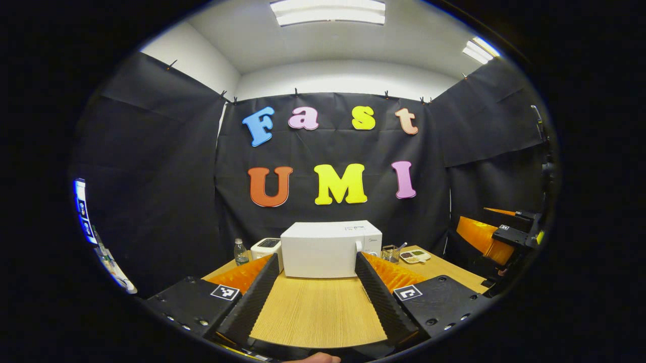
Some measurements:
closer to viewer the bottle at pixel (x=240, y=252) vs the point at (x=387, y=133):
the bottle at pixel (x=240, y=252)
measured depth of the microwave oven at pixel (x=328, y=249):
563 mm
depth order the point at (x=323, y=257) vs the point at (x=423, y=245) - farther:
the point at (x=423, y=245)
the point at (x=283, y=153) camera range:
1066 mm
the point at (x=434, y=138) vs the point at (x=197, y=154) nearer:
the point at (x=197, y=154)
d(the point at (x=424, y=150), the bottle at pixel (x=240, y=252)):
1354 mm
the point at (x=424, y=150) depth estimate:
1025 mm
distance between the microwave oven at pixel (x=328, y=249) and the point at (x=434, y=138):
1225 mm
